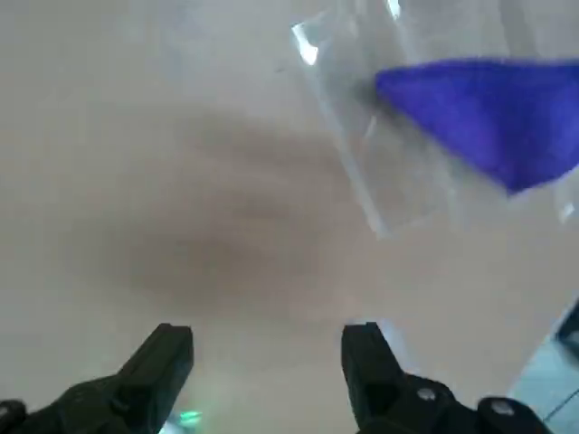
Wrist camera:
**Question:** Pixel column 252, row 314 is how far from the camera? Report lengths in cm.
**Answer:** 54.9 centimeters

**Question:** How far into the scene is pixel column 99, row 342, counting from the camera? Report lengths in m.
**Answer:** 0.549 meters

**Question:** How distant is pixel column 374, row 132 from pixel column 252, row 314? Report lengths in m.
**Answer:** 0.325 meters

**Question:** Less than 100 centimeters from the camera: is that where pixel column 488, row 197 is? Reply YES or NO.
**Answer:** YES

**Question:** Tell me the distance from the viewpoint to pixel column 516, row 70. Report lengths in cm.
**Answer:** 32.4 centimeters

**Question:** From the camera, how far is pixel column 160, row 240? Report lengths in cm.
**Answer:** 49.2 centimeters

